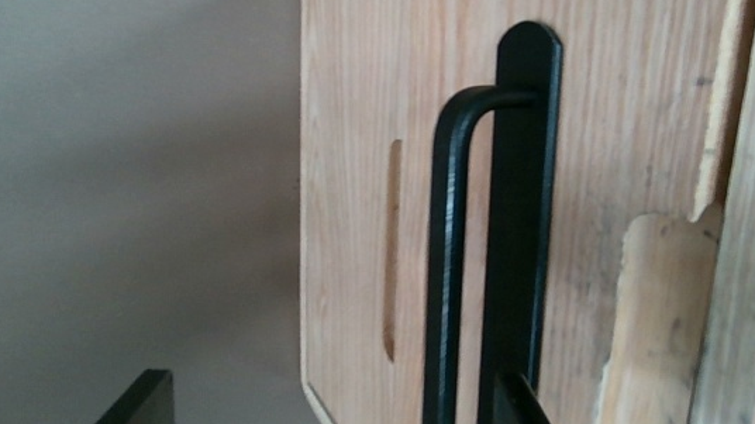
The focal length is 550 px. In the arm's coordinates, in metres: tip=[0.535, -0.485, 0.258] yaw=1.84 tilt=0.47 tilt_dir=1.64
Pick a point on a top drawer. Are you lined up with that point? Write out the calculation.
Top drawer: at (606, 113)
Going straight down, the gripper lands at: (186, 167)
Gap right in the picture ≈ 0.081 m
Gap up in the picture ≈ 0.069 m
Picture right, in the arm's axes = (cos(yaw), sin(yaw)) = (cos(1.84), sin(1.84)) = (-0.266, 0.964)
Picture up, in the arm's axes = (-sin(yaw), cos(yaw)) = (-0.964, -0.266)
Move = gap right × picture right + gap up × picture up = 0.081 × (-0.266, 0.964) + 0.069 × (-0.964, -0.266) = (-0.088, 0.060) m
New position = tip + move = (0.535, -0.485) + (-0.088, 0.060) = (0.447, -0.425) m
Distance to move = √((-0.088)² + 0.060²) = 0.107 m
Lined up (within 0.02 m)? 0.107 ≥ 0.02, so no
